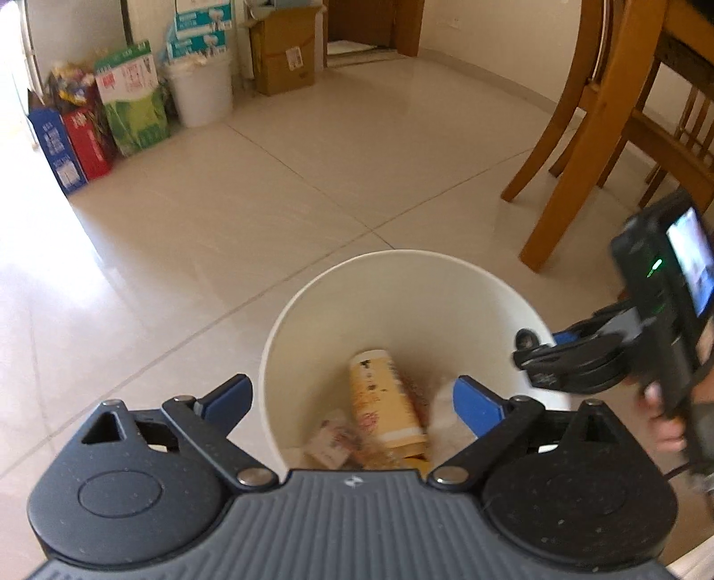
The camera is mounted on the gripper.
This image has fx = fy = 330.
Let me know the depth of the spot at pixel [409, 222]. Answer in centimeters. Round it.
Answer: 77
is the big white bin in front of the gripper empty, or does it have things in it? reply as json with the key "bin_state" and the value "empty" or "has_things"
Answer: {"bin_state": "has_things"}
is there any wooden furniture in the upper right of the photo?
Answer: yes, there is
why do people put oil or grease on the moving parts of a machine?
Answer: it cuts down friction so the parts move smoothly and wear out more slowly.
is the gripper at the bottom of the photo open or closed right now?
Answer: it's open
